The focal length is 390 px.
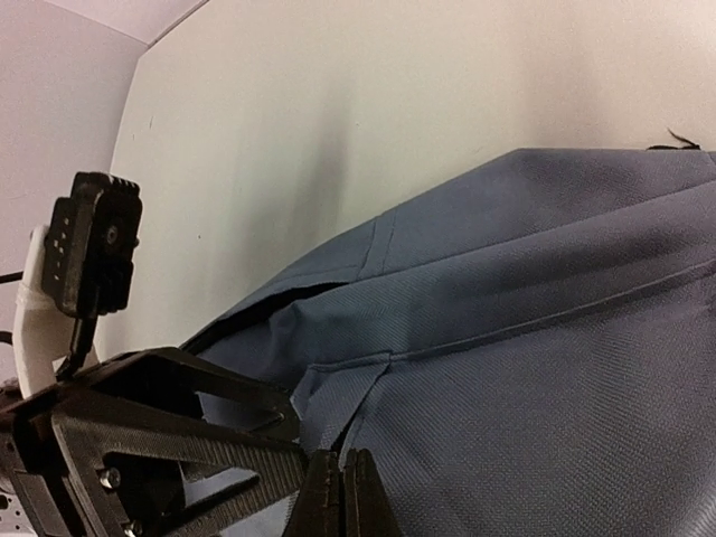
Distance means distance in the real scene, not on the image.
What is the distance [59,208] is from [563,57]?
269mm

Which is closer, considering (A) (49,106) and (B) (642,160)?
(B) (642,160)

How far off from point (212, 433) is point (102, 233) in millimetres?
81

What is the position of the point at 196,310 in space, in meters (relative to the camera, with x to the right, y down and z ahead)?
(-0.154, 0.041, 0.365)

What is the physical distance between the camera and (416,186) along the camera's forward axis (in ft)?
0.78

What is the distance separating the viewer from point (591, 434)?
0.10m

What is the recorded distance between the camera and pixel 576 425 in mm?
107

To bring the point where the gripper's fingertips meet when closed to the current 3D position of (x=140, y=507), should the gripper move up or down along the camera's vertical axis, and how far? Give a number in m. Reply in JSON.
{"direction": "down", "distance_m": 0.030}

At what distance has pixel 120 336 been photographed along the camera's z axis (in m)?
0.48

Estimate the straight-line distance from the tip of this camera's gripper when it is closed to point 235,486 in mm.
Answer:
46

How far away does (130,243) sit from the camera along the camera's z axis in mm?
142

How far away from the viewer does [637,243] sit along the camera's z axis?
0.10 m

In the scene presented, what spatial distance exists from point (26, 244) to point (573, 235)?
70.6cm

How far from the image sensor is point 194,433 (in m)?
0.10

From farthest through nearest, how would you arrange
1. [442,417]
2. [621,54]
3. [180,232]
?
[180,232] → [621,54] → [442,417]

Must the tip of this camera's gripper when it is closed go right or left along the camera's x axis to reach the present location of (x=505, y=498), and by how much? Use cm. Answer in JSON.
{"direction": "right", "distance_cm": 5.1}

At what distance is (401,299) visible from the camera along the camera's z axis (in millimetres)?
149

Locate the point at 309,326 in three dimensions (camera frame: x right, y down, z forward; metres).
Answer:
(-0.019, 0.026, 0.174)

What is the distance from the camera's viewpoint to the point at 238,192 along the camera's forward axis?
0.34 meters

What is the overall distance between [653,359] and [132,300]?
1.749 feet

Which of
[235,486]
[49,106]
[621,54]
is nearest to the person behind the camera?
[235,486]

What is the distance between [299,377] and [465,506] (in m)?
0.10

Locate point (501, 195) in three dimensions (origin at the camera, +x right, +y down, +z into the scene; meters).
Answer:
(0.063, -0.031, 0.151)

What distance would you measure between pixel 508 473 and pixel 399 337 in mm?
68

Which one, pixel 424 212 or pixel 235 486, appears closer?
pixel 235 486

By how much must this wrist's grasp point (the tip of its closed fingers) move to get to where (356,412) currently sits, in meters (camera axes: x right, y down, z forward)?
(0.000, 0.007, 0.057)

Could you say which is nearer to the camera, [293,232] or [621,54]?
[621,54]
